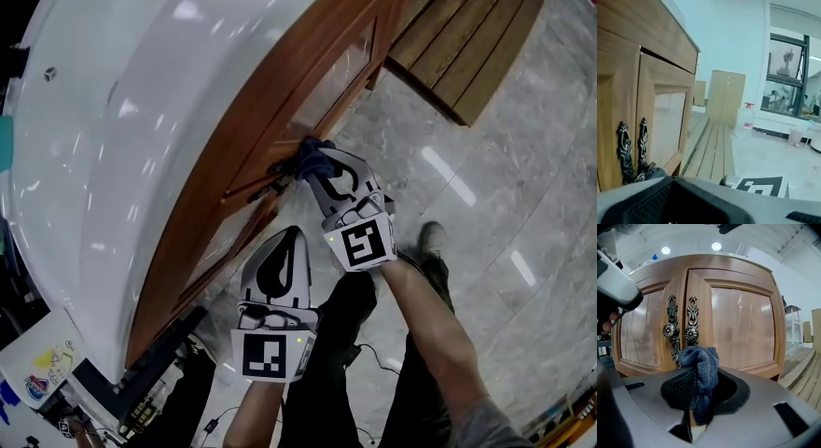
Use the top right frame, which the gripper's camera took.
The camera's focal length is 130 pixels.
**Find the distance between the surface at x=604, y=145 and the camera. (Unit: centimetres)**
approximately 8.6 cm

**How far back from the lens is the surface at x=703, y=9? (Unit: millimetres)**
approximately 2188 mm

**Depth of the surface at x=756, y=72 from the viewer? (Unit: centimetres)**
approximately 233.9 cm

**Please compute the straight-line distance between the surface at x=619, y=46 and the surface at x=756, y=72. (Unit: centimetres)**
approximately 253.0 cm

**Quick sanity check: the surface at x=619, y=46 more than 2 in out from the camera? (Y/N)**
Y

